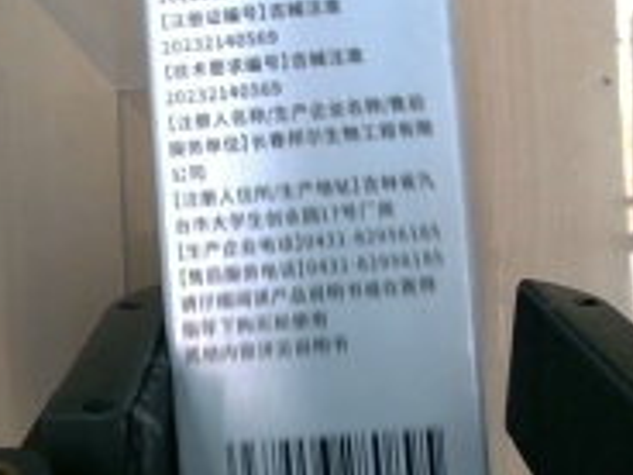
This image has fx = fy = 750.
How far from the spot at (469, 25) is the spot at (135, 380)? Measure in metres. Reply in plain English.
The segment joining the spot at (135, 380) and the spot at (469, 25) has a length of 0.134 m.
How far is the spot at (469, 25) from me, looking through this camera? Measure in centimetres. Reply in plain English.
From where the picture was taken, the spot at (469, 25) is about 17.8 cm away.
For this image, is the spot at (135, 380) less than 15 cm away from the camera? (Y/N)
Y
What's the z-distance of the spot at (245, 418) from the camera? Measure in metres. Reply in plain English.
From the viewpoint of this photo, the spot at (245, 418) is 0.081 m away.
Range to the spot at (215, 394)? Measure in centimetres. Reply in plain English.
The spot at (215, 394) appears at a camera distance of 8.1 cm.
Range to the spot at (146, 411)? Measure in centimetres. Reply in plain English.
The spot at (146, 411) lies at roughly 7.0 cm from the camera.
